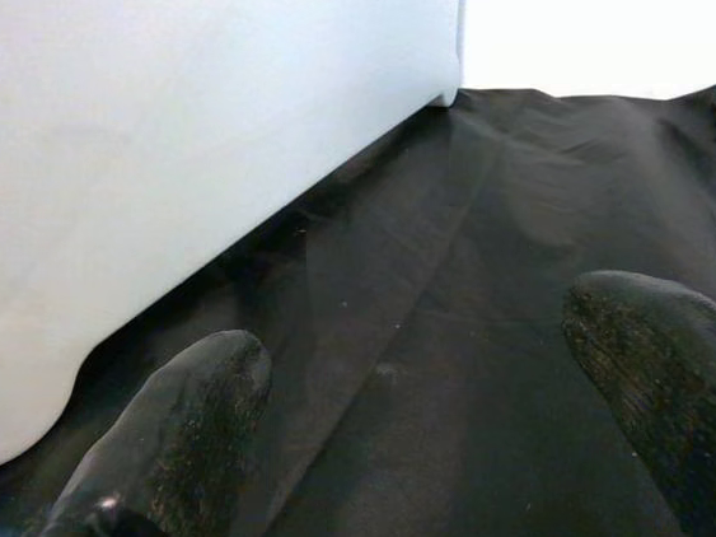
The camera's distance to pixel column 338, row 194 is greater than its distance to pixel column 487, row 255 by 62 mm.
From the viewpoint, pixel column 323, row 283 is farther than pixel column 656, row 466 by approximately 224 mm.
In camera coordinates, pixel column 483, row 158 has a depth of 452 mm.
